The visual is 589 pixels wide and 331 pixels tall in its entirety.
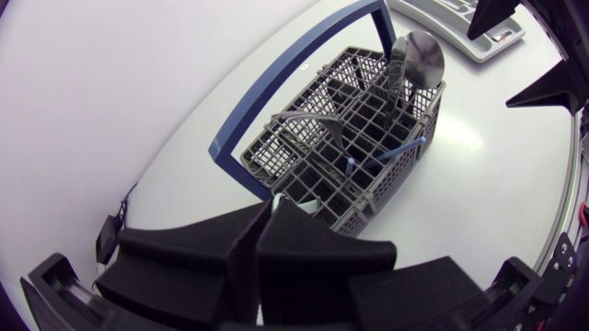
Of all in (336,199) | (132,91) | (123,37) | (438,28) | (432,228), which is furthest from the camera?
(132,91)

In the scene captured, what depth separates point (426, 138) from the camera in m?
0.222

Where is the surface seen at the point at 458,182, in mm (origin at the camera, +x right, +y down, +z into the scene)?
(240, 45, 213)

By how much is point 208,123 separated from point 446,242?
598 millimetres

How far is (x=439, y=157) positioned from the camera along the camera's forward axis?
243 millimetres

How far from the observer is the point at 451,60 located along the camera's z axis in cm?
28.9

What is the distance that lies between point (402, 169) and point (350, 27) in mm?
440

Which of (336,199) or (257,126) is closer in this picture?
(336,199)

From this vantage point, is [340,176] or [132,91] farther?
[132,91]

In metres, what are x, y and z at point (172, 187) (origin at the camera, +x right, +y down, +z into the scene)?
(-0.315, 0.103, 0.514)

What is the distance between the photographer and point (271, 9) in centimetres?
59.5

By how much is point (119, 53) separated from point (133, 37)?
65mm

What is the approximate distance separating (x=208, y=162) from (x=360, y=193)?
0.395 m

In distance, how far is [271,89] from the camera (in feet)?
0.447

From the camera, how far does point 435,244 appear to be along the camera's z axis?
197 millimetres

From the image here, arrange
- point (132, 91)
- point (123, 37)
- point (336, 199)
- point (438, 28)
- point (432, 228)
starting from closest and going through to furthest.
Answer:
point (336, 199) → point (432, 228) → point (438, 28) → point (123, 37) → point (132, 91)

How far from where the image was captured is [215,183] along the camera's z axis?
0.433 metres

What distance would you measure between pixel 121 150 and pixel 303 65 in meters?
0.658

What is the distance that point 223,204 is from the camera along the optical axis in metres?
0.396

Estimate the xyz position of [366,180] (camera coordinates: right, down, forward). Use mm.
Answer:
(75, 29, 183)

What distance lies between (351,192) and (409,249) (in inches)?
5.48

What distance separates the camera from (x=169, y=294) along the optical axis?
29mm
